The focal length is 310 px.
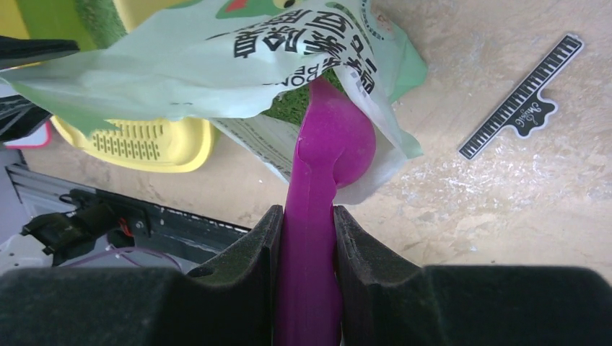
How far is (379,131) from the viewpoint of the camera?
19.7 cm

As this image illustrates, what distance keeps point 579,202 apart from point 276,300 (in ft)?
1.333

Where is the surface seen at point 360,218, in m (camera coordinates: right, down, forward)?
(0.071, 0.058, 0.459)

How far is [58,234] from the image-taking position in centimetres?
52.6

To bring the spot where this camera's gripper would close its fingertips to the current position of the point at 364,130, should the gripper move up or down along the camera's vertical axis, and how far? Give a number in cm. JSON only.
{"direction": "up", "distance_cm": 4.3}

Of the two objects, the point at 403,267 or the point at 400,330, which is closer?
the point at 400,330

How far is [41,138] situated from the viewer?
56.9 cm

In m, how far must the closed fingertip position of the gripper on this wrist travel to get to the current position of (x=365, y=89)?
0.072

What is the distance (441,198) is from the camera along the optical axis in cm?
40.6

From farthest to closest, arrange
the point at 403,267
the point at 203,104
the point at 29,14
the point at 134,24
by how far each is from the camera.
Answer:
1. the point at 29,14
2. the point at 134,24
3. the point at 203,104
4. the point at 403,267

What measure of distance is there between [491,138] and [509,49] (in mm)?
91

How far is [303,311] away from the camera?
95 millimetres

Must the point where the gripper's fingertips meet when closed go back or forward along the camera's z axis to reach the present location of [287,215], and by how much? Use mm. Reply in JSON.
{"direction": "back", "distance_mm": 21}

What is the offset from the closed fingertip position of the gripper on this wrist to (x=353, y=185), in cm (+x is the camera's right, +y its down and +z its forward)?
(2.7, -1.1, 4.3)

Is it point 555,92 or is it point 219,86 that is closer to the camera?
point 219,86

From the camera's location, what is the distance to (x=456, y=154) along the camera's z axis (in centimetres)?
37.5

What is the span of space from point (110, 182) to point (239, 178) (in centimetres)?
30.4

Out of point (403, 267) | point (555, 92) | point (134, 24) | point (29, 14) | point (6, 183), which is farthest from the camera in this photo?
point (6, 183)

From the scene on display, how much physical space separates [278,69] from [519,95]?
0.282m

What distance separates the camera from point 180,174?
540 mm

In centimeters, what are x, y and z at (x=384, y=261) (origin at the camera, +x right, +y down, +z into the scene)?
(1.9, 2.1, 8.0)

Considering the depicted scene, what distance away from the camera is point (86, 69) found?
0.198m

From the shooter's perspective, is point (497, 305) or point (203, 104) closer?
point (497, 305)

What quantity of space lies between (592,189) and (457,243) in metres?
0.158

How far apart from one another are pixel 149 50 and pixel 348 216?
188 mm

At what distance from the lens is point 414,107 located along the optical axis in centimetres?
36.9

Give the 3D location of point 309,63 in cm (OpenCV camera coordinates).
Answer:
(-0.1, -5.7, 15.6)
